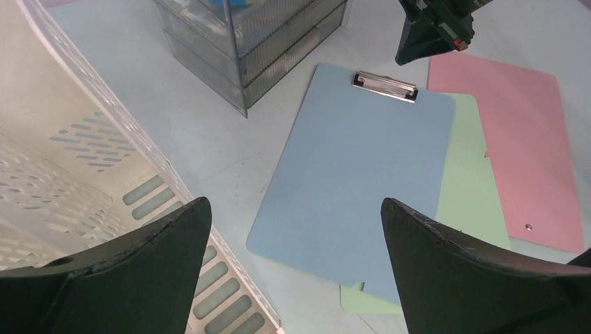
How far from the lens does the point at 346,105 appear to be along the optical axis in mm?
452

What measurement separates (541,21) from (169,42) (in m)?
0.662

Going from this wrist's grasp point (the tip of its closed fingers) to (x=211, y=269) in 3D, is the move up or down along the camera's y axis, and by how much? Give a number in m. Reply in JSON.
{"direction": "down", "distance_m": 0.101}

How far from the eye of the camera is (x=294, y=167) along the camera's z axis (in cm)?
41.1

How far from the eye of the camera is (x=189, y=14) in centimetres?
33.1

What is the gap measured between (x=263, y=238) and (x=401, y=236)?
27.3cm

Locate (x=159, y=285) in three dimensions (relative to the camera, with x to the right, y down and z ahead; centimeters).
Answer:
(-4.4, 3.8, 9.6)

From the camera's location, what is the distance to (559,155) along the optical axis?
0.441 meters

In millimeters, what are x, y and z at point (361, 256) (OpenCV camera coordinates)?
(79, 109, 369)

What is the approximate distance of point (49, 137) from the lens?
263 mm

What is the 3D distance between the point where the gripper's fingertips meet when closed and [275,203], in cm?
24.3

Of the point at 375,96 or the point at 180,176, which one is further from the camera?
the point at 375,96

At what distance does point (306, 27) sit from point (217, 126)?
0.188 m

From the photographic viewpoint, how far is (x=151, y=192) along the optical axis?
1.242 ft

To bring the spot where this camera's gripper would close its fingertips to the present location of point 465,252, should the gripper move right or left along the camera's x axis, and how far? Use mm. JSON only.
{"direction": "right", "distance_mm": 46}

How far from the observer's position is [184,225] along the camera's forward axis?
0.383ft

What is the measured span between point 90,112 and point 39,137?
45 mm

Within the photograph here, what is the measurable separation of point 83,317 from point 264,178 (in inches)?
13.38

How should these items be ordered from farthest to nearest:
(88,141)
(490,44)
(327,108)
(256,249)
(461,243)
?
(490,44) → (327,108) → (256,249) → (88,141) → (461,243)

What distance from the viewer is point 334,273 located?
0.360 metres

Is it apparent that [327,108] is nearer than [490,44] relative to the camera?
Yes

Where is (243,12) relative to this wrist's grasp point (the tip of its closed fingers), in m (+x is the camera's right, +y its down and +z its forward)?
(-0.052, -0.172, 0.146)

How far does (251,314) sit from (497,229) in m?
0.328

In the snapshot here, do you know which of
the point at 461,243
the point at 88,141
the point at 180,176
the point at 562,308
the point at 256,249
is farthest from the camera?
the point at 180,176

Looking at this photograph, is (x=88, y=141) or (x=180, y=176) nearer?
(x=88, y=141)

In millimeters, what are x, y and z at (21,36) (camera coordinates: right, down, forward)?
(-190, -91, 205)

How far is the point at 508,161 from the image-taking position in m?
0.429
